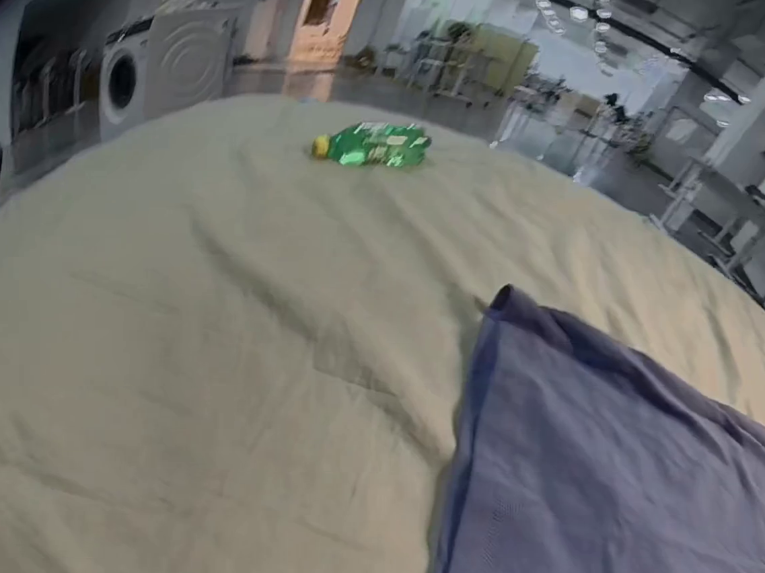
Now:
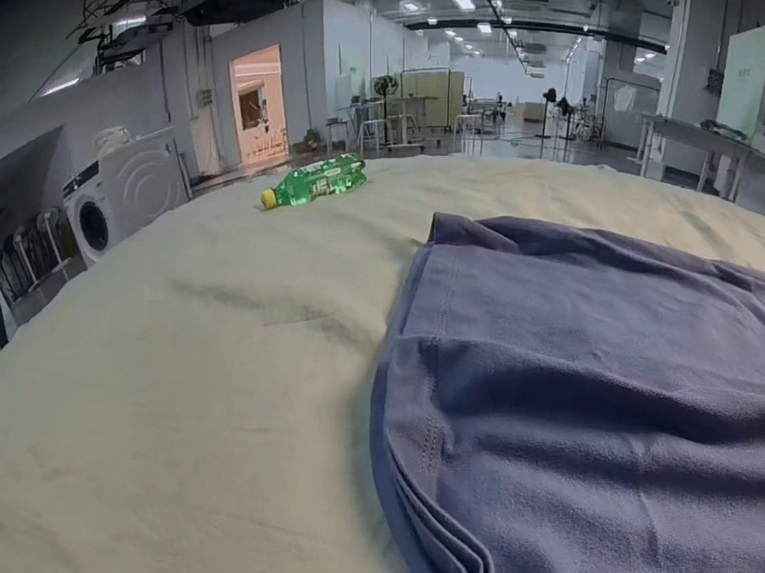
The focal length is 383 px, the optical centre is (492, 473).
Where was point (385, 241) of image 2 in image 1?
[445, 283]
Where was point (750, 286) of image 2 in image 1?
[743, 440]
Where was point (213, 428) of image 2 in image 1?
[271, 512]
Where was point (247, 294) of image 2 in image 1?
[294, 307]
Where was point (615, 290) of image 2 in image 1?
[643, 435]
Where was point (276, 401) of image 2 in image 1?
[342, 500]
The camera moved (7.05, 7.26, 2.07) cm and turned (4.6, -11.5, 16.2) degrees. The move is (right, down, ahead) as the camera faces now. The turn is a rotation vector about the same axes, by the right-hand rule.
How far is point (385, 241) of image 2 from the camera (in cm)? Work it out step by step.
Same point in image 1: (445, 283)
Lens distortion: too large to triangulate
Depth ~ 26.8 cm
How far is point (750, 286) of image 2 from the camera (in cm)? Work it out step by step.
Same point in image 1: (743, 440)
Lens distortion: too large to triangulate
Depth ~ 24.4 cm
